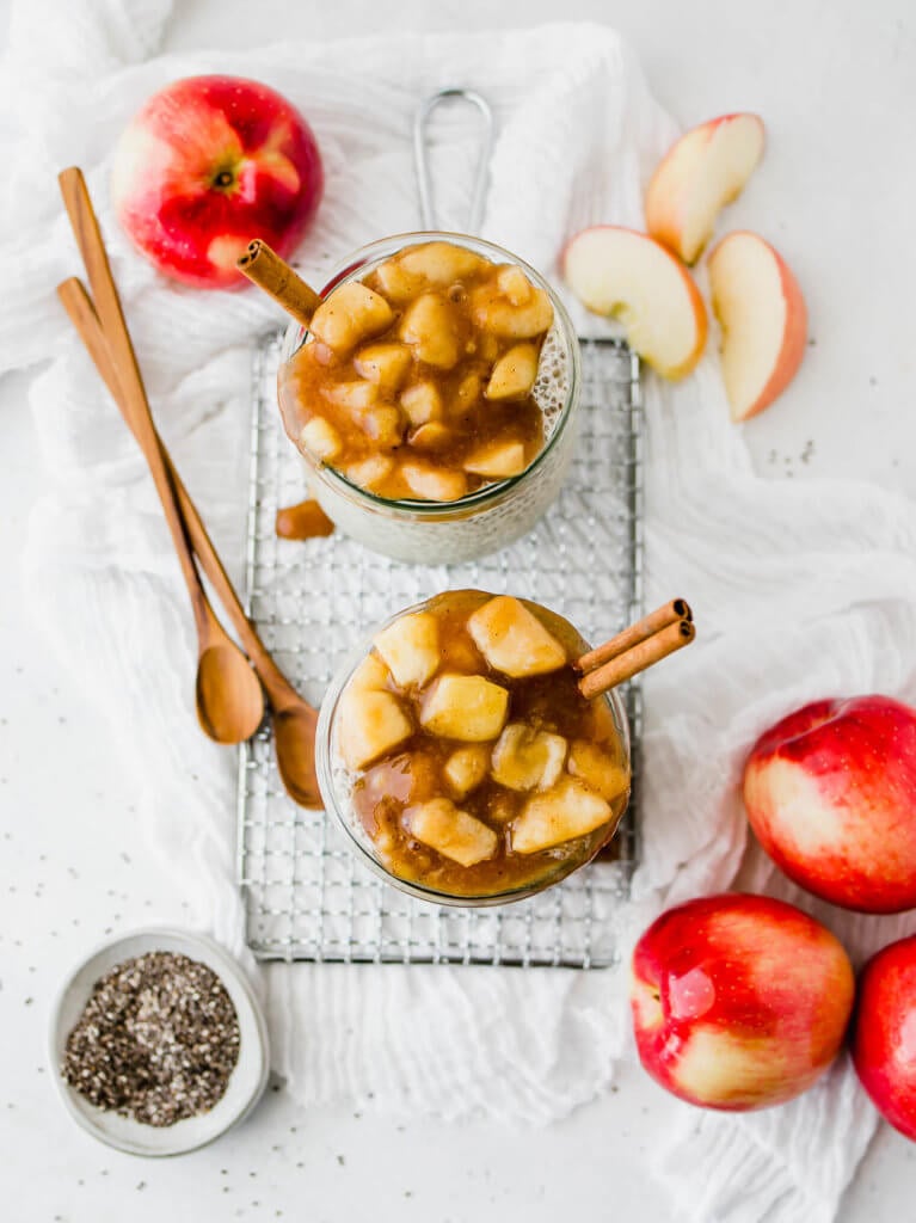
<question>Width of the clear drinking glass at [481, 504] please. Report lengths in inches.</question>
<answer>Around 3.7 in</answer>
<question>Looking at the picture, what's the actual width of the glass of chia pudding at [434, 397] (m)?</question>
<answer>Around 0.089 m</answer>
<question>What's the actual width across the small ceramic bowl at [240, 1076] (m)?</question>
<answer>Around 0.077 m</answer>
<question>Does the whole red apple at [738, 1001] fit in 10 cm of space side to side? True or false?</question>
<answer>True</answer>
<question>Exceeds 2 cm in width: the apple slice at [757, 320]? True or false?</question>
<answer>True</answer>
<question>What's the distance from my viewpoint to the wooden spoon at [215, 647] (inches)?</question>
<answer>Around 25.3 in</answer>
